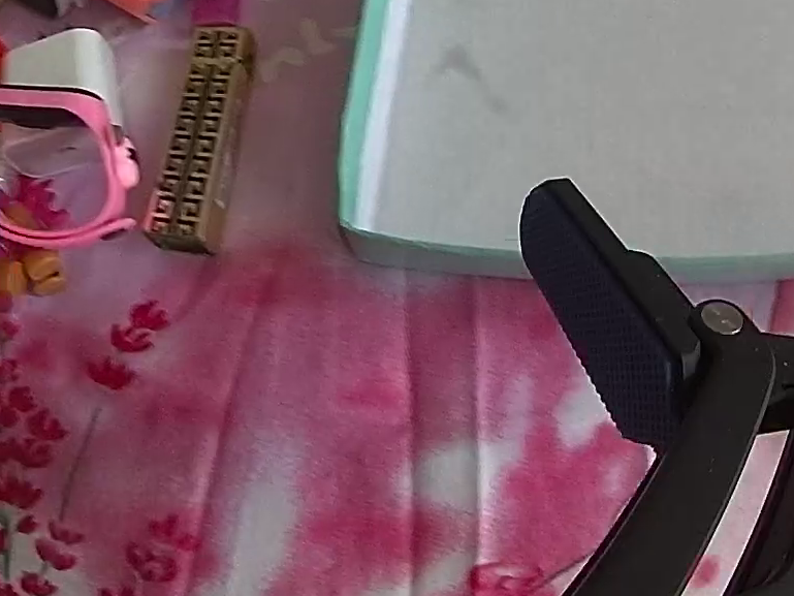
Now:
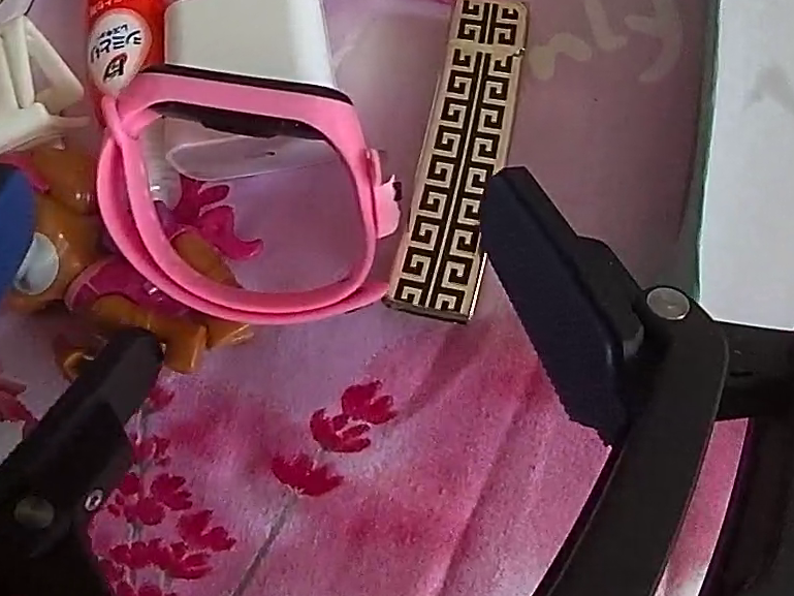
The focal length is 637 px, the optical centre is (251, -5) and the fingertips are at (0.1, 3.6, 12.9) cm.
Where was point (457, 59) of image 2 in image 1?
[193, 70]
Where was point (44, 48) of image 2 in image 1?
out of view
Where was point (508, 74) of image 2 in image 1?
[227, 76]
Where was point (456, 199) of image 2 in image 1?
[190, 161]
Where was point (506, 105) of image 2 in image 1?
[226, 97]
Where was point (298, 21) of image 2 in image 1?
[83, 56]
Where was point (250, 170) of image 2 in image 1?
[64, 166]
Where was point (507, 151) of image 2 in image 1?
[227, 128]
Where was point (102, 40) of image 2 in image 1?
out of view
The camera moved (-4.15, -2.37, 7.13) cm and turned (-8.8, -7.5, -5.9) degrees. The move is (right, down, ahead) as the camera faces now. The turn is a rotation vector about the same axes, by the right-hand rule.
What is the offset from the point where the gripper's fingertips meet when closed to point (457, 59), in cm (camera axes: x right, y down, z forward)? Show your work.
Same point in image 1: (193, 70)
Lens distortion: small
Corrected for the turn = (193, 70) rotated by (8.8, 7.5, 5.9) degrees = (274, -30)
Disparity in x = 274 - 457 = -183 px
Pixels from centre = 274 - 251 = 23 px
Depth = (focal length × move right - pixels from centre × move ahead) / disparity = (637 × (-4.15) - 23 × 7.13) / (-183) = (-2643.55 - 163.99) / (-183) = -2807.54 / (-183) = 15.3 cm
Right of the camera ≈ 5.2 cm
Down from the camera ≈ 1.6 cm
Offset = (right, down, depth) - fingertips = (5.2, 1.6, 15.3) - (0.1, 3.6, 12.9) = (5.1, -2.0, 2.4) cm
Between the fingers? no
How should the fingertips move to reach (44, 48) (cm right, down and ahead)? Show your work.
Same point in image 1: out of view, so can't triangulate
Depth ≈ 14.9 cm
Right of the camera ≈ -5.0 cm
Down from the camera ≈ 1.3 cm
Offset = (right, down, depth) - fingertips = (-5.0, 1.3, 14.9) - (0.1, 3.6, 12.9) = (-5.1, -2.3, 2.0) cm
Between the fingers? no
